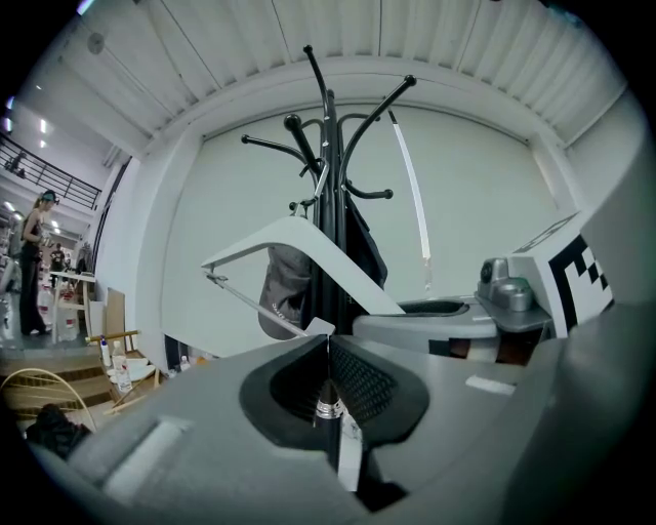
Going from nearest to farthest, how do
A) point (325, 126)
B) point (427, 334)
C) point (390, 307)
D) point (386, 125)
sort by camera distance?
point (427, 334) < point (390, 307) < point (325, 126) < point (386, 125)

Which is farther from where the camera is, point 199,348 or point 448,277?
point 199,348

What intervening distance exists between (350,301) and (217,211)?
1095mm

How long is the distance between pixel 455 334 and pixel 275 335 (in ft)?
1.09

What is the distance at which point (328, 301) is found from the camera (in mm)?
224

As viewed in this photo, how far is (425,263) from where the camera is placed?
660mm

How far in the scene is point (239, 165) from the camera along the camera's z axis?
947mm

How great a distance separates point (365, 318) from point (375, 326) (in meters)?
0.01

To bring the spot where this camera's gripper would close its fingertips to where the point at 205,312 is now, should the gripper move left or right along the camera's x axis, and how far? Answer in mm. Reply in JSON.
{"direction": "left", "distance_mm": 748}

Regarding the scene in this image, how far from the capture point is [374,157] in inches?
31.34

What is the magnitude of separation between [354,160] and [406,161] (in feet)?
1.03

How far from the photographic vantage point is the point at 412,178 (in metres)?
0.74

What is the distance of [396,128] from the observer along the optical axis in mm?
822

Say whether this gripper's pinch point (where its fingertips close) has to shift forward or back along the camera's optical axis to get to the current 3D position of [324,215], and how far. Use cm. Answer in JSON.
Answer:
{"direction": "forward", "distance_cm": 13.7}

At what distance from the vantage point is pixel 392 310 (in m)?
0.12

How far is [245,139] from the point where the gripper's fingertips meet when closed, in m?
0.43

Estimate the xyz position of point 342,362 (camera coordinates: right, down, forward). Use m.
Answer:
(0.010, 0.065, 0.088)

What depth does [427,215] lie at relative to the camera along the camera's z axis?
69.6cm

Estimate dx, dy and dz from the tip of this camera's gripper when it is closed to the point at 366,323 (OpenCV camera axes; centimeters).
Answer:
(2.2, -0.4, 0.5)

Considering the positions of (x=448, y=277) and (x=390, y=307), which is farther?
(x=448, y=277)

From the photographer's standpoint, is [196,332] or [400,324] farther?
[196,332]

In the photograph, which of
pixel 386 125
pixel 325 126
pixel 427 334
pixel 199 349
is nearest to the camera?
pixel 427 334

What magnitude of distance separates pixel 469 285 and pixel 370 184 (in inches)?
29.08

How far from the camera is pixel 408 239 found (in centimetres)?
69.0

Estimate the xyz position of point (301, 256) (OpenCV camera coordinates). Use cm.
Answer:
(-4.6, -0.6, 26.9)

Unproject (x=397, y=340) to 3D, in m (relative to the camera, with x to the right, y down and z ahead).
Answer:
(0.049, 0.057, 0.096)

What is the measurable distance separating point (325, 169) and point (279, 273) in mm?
202
